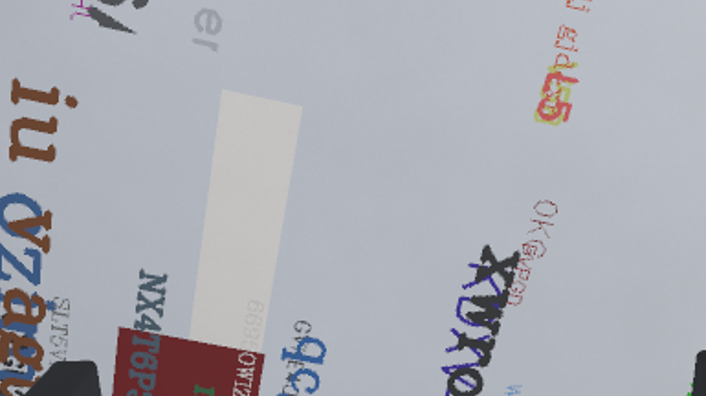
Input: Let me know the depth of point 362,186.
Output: Approximately 5.9 in.
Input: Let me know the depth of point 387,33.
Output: Approximately 5.6 in.
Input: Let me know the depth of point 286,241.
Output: Approximately 6.1 in.
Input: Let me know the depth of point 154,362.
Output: Approximately 6.5 in.
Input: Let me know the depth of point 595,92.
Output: Approximately 5.6 in.
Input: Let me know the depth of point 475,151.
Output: Approximately 5.8 in.
